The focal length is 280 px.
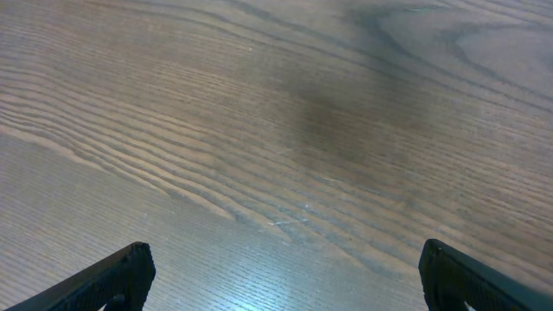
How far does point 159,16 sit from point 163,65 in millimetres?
69

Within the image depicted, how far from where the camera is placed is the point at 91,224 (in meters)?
0.301

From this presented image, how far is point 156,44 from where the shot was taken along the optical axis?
0.337 meters

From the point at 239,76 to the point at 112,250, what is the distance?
0.229 meters

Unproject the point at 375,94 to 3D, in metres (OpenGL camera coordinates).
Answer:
(0.103, 0.064, -0.292)

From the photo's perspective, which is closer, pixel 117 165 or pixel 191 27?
pixel 117 165

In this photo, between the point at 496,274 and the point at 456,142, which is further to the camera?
the point at 456,142

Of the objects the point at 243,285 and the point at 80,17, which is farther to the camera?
the point at 80,17

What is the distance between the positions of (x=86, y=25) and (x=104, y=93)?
101 mm

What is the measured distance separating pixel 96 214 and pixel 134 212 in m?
0.044

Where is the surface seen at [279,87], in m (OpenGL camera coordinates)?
(0.003, 0.074, -0.307)

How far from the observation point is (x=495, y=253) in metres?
0.249

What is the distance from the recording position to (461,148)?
0.271 m

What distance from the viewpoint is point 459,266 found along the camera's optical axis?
7.4 cm

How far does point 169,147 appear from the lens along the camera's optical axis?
1.010 feet

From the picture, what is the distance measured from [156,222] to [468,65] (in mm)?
361

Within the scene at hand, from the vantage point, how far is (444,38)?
0.295 metres

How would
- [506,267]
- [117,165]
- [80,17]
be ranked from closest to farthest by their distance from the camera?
[506,267] < [117,165] < [80,17]

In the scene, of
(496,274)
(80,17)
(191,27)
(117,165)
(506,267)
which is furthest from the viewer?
(80,17)

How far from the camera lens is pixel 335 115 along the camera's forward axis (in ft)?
0.960

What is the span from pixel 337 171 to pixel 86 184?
0.894 ft

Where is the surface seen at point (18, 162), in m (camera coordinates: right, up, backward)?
(-0.298, -0.008, -0.327)

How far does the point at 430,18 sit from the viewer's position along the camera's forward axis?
302mm
